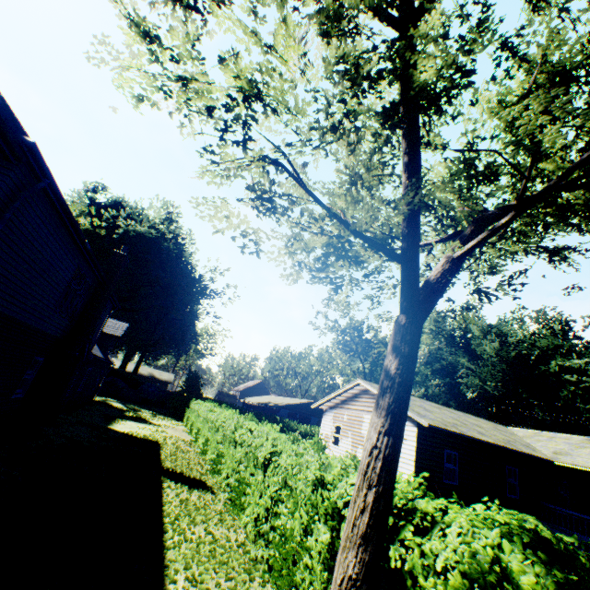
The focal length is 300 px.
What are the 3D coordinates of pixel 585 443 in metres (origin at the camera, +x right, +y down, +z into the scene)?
(19.35, 9.90, 19.62)

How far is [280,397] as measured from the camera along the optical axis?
54.4m

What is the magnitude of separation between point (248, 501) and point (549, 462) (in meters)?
21.8

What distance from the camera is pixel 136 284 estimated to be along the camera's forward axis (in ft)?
163

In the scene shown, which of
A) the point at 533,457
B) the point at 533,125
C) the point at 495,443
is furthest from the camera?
the point at 533,457

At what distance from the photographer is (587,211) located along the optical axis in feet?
20.6

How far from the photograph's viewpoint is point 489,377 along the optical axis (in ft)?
201

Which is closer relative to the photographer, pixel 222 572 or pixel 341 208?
pixel 341 208

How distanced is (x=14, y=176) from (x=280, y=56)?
278 inches

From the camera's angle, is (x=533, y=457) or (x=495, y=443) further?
(x=533, y=457)

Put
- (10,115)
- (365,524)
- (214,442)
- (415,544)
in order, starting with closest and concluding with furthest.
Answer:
(415,544)
(365,524)
(10,115)
(214,442)

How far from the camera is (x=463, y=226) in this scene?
11.0 feet

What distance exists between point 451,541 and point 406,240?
394 cm

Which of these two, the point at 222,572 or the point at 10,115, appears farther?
the point at 10,115

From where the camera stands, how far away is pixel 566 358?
54.2m

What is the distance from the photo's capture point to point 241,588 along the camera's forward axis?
5.34 meters

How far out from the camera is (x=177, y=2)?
349 centimetres

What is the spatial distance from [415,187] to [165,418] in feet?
99.2

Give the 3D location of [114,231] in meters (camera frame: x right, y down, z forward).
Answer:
(-28.52, -9.99, 46.69)

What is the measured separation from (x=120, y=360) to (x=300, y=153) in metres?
85.7

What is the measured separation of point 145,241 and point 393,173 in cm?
4607

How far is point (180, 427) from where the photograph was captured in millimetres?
24172

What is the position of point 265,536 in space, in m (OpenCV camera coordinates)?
(-0.64, 5.35, 6.55)
